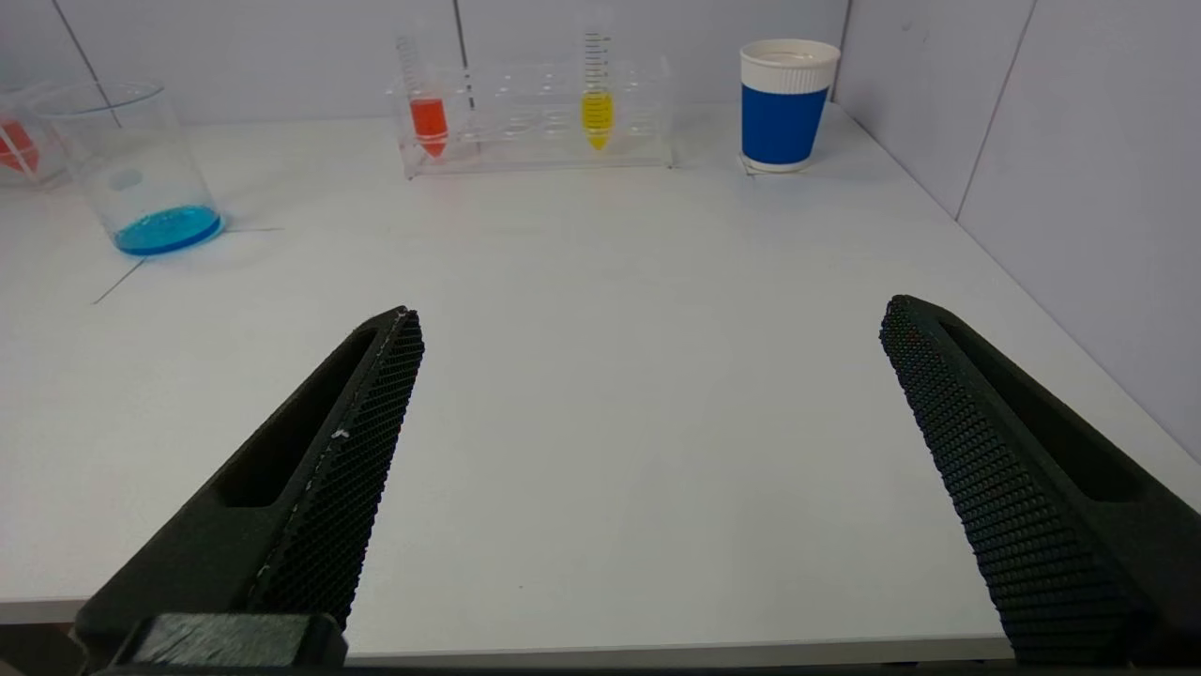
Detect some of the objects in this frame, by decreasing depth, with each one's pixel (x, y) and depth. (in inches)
1. clear test tube rack: [637, 86]; 21.0 in
2. test tube: [426, 107]; 20.3 in
3. test tube: [597, 102]; 20.2 in
4. blue paper cup: [786, 83]; 18.2 in
5. clear plastic cup: [124, 145]; 15.7 in

